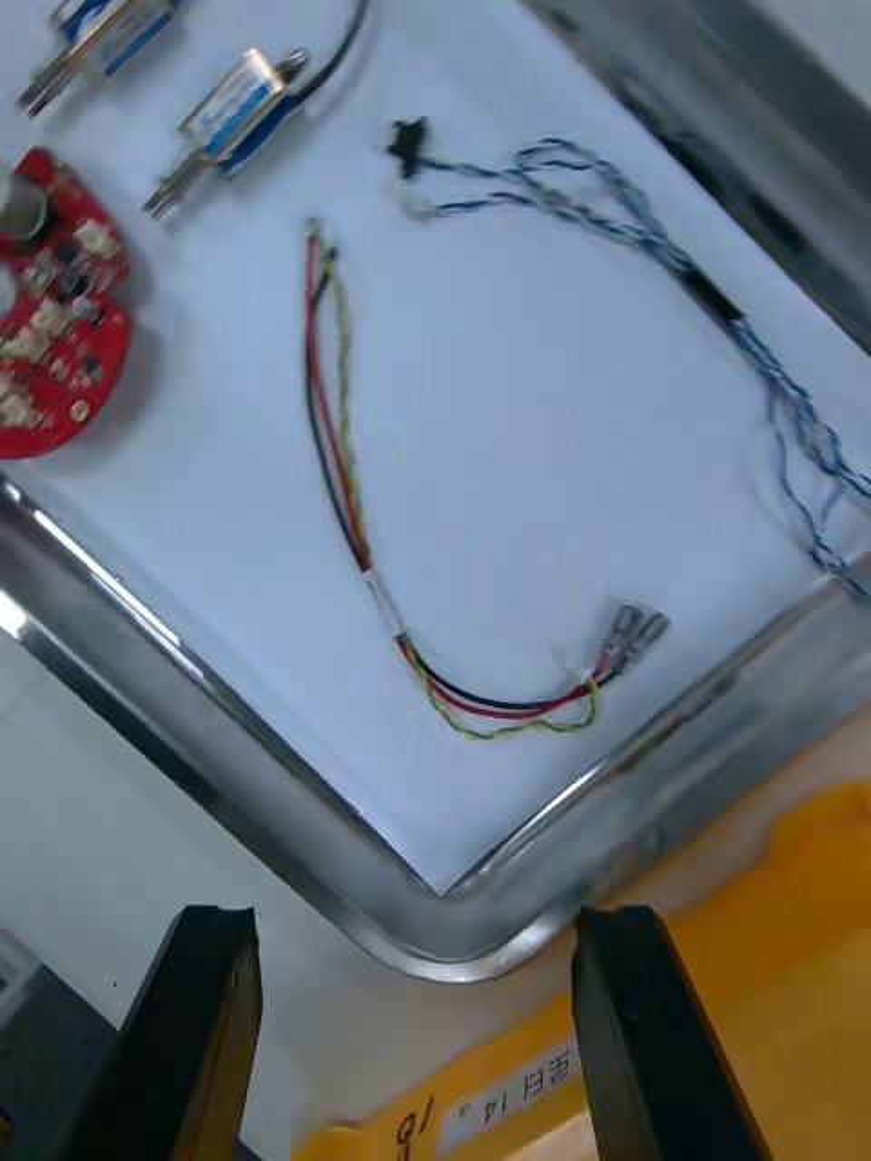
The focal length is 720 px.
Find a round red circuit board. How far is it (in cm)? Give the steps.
Location: (62, 345)
Opposite edges: (65, 165), (65, 443)
Size in pixels = 443 - 165 = 278 px
Actual size ≈ 8.3 cm
Depth = focal length · actual size / size in pixels = 720 · 8.3 / 278 = 21.5 cm
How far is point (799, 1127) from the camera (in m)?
0.247
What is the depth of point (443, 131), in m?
0.197
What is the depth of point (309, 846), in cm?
23.7
